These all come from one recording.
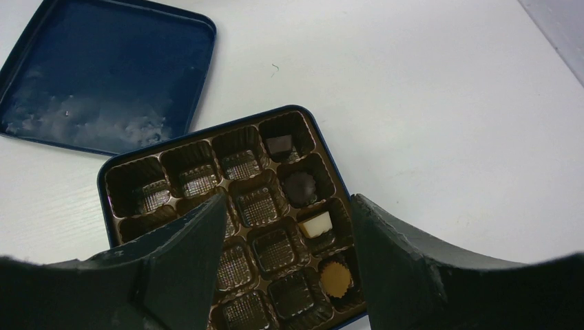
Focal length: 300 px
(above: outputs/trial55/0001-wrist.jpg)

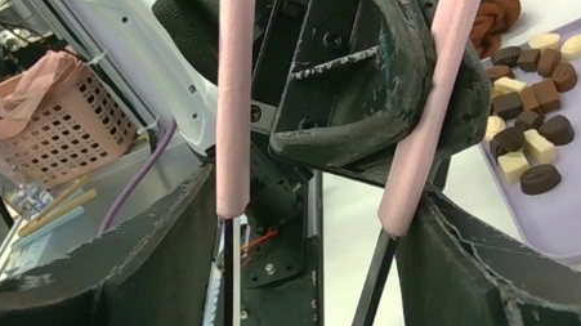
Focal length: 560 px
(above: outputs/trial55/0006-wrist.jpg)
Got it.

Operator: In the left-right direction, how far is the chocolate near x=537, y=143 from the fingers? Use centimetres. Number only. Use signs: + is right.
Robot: +21.8
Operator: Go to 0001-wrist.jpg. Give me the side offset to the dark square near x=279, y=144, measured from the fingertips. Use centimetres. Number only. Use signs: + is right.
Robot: -0.9
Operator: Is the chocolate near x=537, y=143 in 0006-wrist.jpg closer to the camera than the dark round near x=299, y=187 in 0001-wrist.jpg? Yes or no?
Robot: no
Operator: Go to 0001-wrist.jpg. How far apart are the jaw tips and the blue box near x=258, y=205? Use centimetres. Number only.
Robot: 12.6
